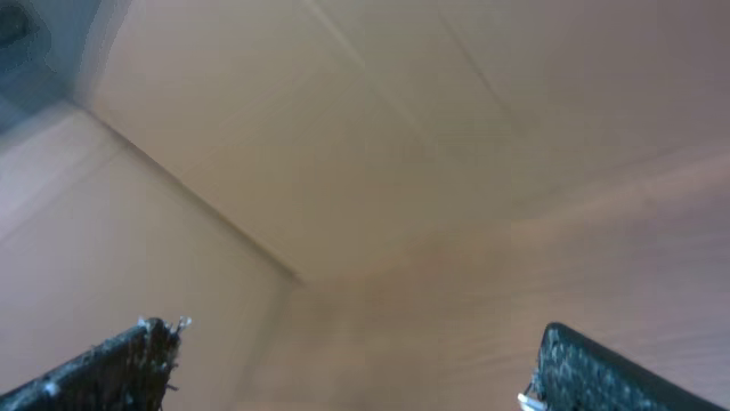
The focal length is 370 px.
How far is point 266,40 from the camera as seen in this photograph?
613mm

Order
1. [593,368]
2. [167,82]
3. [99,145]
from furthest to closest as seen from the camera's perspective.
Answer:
[99,145], [167,82], [593,368]

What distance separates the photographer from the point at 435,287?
743 millimetres

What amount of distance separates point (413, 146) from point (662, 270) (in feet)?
1.298

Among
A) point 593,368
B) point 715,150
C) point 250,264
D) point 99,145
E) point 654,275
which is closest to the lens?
point 593,368

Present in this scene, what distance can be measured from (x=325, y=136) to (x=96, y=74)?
1.826 feet

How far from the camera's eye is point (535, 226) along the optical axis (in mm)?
660

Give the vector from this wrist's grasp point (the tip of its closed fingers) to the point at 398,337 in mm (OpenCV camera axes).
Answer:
(72, 226, 628)

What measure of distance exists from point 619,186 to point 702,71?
0.191 metres

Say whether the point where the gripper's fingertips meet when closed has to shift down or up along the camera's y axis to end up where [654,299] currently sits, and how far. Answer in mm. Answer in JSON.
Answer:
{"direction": "down", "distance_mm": 82}

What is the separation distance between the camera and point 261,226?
100.9 centimetres

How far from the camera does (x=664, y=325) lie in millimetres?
422

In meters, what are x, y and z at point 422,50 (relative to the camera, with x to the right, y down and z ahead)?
(0.089, -0.224, 0.541)

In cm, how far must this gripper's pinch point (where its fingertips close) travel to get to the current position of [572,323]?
51.1

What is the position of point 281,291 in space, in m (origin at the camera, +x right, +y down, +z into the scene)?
(-0.262, 0.285, 1.203)

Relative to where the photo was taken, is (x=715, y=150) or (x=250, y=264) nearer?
(x=715, y=150)

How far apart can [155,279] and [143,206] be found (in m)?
0.202

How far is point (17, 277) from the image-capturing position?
793 mm

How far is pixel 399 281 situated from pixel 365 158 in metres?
0.301

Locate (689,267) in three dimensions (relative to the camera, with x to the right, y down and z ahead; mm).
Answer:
(397, 77, 443)

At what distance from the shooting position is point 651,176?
1.823 feet

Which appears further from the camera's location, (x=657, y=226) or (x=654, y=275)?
(x=657, y=226)

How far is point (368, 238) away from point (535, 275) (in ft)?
1.296

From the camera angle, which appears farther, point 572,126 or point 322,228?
point 322,228

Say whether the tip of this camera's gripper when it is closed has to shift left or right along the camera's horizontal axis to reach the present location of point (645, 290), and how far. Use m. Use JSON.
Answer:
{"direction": "right", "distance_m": 0.357}

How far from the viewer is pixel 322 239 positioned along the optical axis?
95.4cm

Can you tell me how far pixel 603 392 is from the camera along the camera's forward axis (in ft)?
0.237
